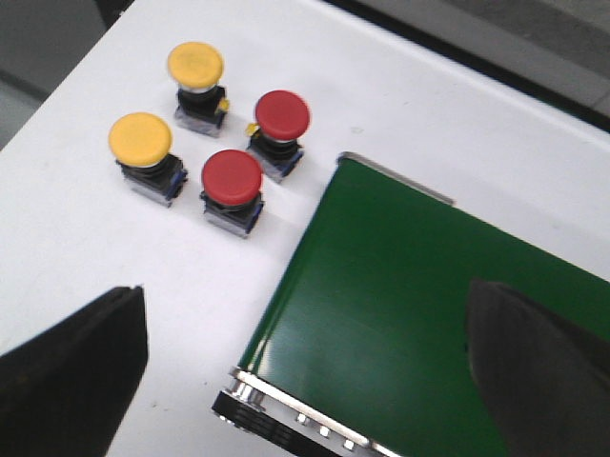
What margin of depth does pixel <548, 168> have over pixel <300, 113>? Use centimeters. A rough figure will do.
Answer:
About 9 cm further away.
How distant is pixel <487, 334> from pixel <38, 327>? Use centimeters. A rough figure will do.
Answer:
Just about 31 cm.
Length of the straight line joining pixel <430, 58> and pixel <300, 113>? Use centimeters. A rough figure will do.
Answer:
~19 cm
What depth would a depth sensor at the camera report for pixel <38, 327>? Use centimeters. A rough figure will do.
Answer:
About 32 cm from the camera.
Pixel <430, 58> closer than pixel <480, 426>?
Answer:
Nope
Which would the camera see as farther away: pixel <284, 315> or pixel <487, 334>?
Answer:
Pixel <284, 315> is the more distant one.
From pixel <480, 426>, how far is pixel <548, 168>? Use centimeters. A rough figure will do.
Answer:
25 cm or so.
